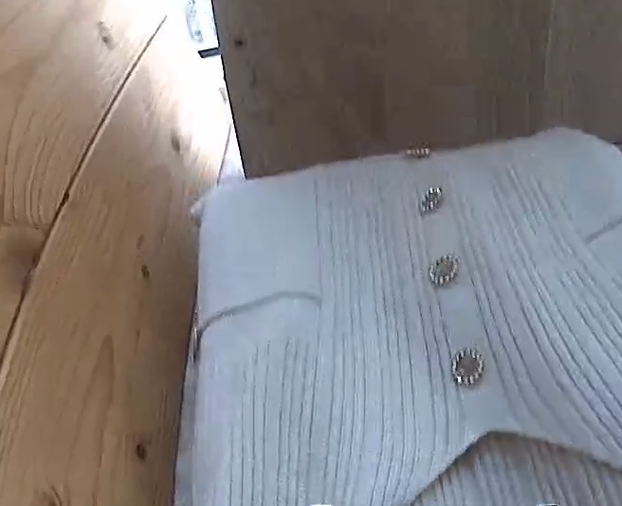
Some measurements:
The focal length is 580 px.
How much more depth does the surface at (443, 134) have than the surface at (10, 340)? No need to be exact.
6 in
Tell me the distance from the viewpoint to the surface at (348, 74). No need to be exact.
12 in
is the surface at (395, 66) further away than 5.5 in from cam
yep
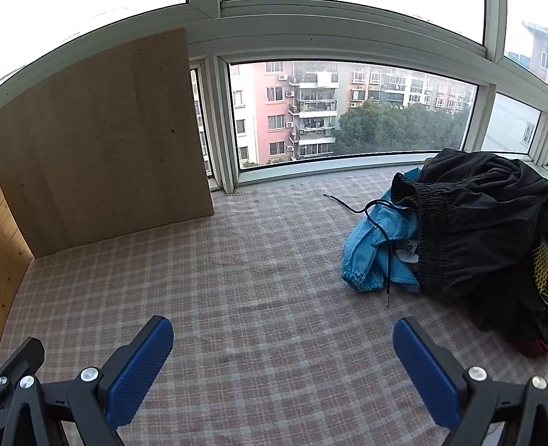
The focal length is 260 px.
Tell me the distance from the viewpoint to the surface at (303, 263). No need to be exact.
18 in
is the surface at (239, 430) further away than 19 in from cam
nope
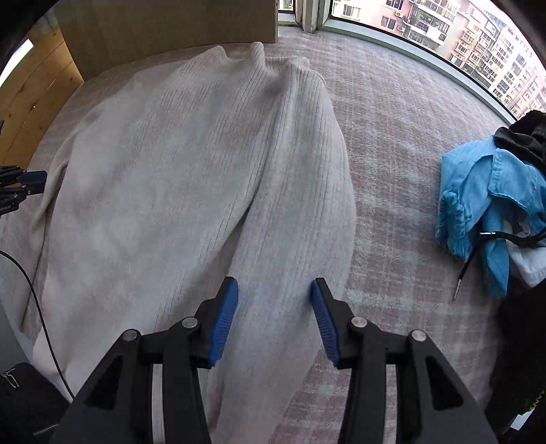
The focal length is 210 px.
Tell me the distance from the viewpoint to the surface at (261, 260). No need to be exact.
5 in
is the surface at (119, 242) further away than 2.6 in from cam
yep
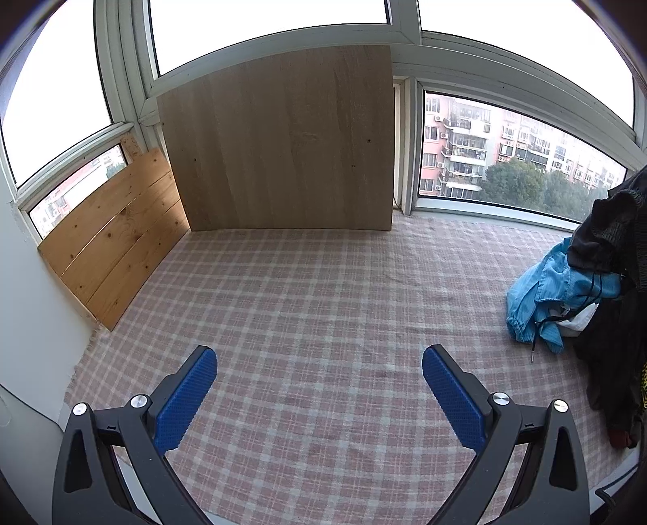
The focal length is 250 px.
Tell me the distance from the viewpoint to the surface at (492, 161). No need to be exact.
19 in
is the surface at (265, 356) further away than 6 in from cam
yep
